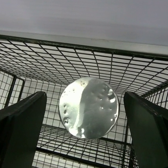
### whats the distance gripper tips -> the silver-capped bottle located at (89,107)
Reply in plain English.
Straight-line range from the fingertips to the silver-capped bottle located at (89,107): 1.5 centimetres.

